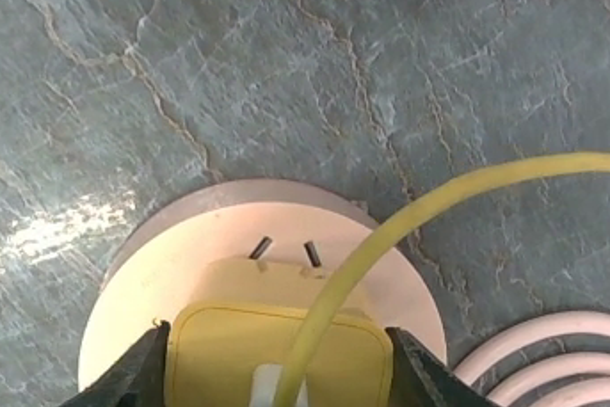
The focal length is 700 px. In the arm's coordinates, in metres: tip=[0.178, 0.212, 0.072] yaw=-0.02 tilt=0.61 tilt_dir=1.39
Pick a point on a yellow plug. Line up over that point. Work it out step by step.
Yellow plug: at (235, 329)
Where the gripper would land: (281, 349)
Error right in the image ~ -0.010 m
Error up in the image ~ 0.011 m
Image right, in the arm's axes = (cos(yaw), sin(yaw)) = (cos(-0.02), sin(-0.02)) = (1.000, -0.020)
Image up, in the arm's axes = (-sin(yaw), cos(yaw)) = (0.020, 1.000)
Move = error right * image right + error up * image up = -0.010 * (1.000, -0.020) + 0.011 * (0.020, 1.000) = (-0.010, 0.011) m
New position = tip + move = (0.178, 0.212) + (-0.010, 0.011) = (0.168, 0.223) m
Distance to move = sqrt((-0.010)**2 + 0.011**2) = 0.015 m
Lined up to begin with (within 0.02 m)? 0.015 < 0.02, so yes
